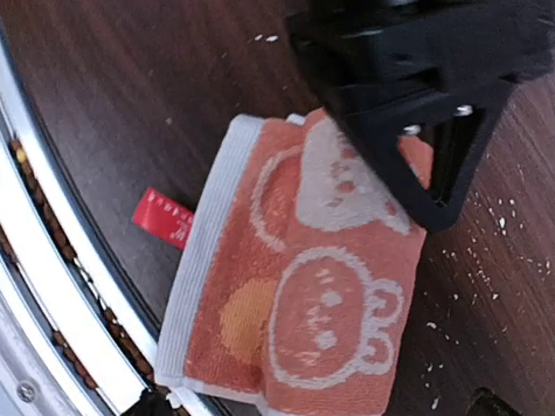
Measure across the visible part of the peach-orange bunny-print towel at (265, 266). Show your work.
Physical span: about 9.3 cm
Edge pixels: (187, 247), (409, 303)
Span in the image = sqrt((409 - 187)^2 + (303 - 247)^2) = 229 px
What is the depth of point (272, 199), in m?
0.167
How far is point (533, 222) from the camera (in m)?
0.226
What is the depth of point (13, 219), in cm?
15.6
